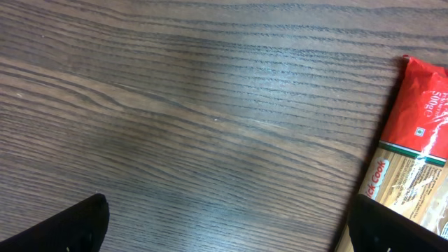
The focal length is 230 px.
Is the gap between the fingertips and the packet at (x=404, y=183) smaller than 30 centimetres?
yes
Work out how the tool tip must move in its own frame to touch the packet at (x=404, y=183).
12.6 centimetres right, 3.1 centimetres down and 5.3 centimetres forward
